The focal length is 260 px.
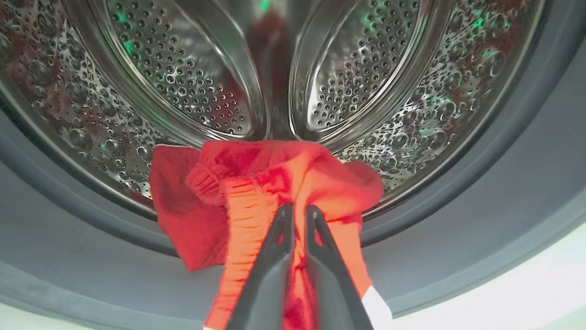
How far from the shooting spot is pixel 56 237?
132 millimetres

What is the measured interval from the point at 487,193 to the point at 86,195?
0.24 m

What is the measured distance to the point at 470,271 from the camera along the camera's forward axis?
0.400 ft

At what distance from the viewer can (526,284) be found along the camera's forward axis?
138 millimetres

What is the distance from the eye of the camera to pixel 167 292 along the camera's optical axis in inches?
5.99

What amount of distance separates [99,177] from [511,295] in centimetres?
28.6

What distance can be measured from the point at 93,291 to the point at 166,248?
0.169ft

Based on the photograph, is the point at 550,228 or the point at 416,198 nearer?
the point at 550,228

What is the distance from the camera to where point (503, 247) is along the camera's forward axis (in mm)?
115

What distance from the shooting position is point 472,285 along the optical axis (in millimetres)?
122

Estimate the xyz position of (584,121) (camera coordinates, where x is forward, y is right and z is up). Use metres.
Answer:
(0.090, 0.115, 0.018)

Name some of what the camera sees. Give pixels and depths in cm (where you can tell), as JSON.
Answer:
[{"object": "drum", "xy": [178, 64]}, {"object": "red clothes", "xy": [204, 222], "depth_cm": 16.5}, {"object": "gasket", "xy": [467, 206], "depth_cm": 13.4}]

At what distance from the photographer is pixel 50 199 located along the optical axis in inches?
5.60

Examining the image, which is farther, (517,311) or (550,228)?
(517,311)

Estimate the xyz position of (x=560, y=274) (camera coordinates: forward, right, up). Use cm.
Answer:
(13.4, 15.6, -6.4)

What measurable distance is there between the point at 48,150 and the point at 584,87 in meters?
0.28

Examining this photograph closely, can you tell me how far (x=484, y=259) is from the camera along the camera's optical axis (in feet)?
0.39
